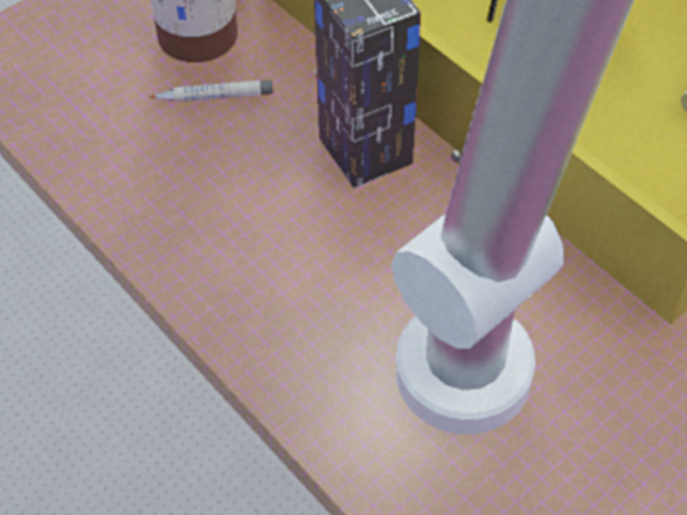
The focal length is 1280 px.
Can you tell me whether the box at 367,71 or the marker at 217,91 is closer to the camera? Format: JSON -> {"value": "box"}
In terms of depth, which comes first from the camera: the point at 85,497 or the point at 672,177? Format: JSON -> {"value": "point at 672,177"}
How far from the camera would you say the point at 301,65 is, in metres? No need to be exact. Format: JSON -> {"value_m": 1.4}
